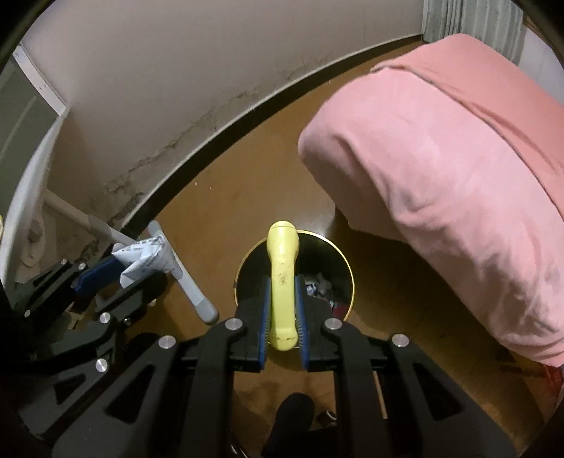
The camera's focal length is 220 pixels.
**Question:** How far is pixel [435, 350] from me, looking through this camera? (in cm) No need to be exact.
**Answer:** 48 centimeters

**Question:** Which is nearer to us in this shot, pixel [424, 248] or pixel [283, 105]?
**Answer:** pixel [424, 248]

**Question:** How far is pixel [334, 106] from me, looking through this camera? (in cm) No need to be exact.
**Answer:** 33 centimeters

**Question:** What depth does the camera see pixel [263, 107] at? (in cm) No need to be exact.
**Answer:** 91 centimeters

**Question:** What distance separates pixel [421, 226] from the camera? (in cm) No need to be exact.
**Answer:** 26 centimeters

